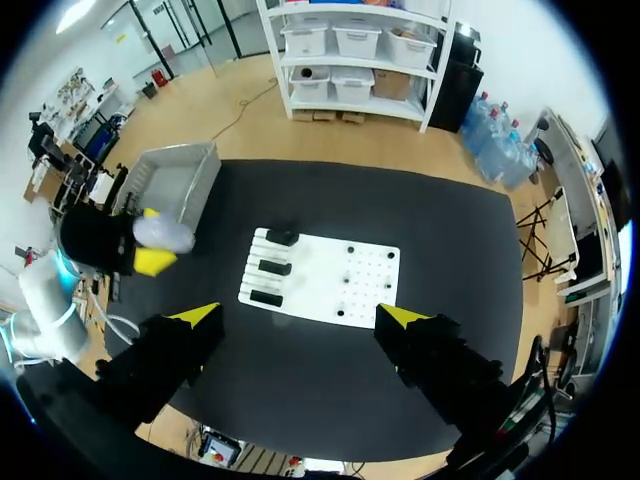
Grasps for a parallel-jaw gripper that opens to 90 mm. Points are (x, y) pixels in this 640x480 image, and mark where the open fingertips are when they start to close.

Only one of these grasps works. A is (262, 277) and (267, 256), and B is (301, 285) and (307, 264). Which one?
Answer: A

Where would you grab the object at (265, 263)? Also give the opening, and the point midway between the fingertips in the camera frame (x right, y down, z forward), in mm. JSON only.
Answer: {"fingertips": [[275, 279], [280, 259]], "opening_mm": 40, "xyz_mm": [-55, 69, 393]}

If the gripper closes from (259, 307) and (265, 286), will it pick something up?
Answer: Yes

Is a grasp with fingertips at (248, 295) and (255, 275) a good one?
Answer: No

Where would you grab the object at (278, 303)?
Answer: [[267, 309], [272, 288]]

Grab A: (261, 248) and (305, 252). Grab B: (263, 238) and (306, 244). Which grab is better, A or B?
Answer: B

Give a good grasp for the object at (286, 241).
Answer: [[281, 252], [287, 231]]

